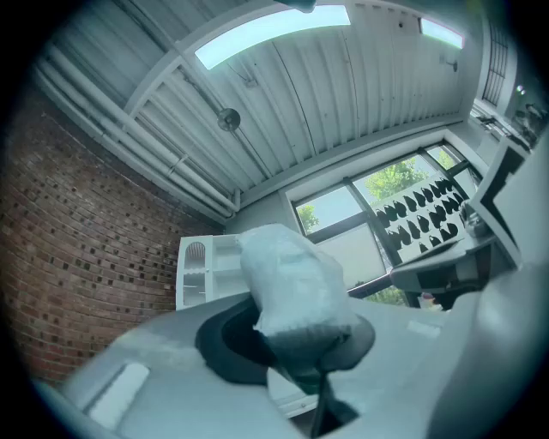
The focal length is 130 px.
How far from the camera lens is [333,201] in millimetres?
1863

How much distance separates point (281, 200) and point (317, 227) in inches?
25.40

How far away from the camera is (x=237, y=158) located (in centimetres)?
156.4

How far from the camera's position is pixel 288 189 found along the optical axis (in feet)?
6.025

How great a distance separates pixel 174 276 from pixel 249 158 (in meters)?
1.640

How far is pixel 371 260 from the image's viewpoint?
4.707 feet

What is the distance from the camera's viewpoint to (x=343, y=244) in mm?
1624

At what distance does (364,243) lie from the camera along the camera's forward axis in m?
1.519

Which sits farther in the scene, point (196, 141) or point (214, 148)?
point (214, 148)

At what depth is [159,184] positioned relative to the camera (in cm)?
115.7

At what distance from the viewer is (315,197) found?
1990 millimetres

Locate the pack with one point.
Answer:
(291, 279)

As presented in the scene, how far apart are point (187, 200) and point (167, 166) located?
0.510 meters

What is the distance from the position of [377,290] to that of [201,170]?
2.616 metres

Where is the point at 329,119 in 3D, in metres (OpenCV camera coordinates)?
(0.663, -1.293, 1.318)

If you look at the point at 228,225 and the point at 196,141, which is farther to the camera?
the point at 228,225

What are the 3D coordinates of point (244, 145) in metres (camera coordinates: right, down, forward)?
(-0.414, -0.960, 1.457)

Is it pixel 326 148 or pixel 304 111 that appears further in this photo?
pixel 326 148
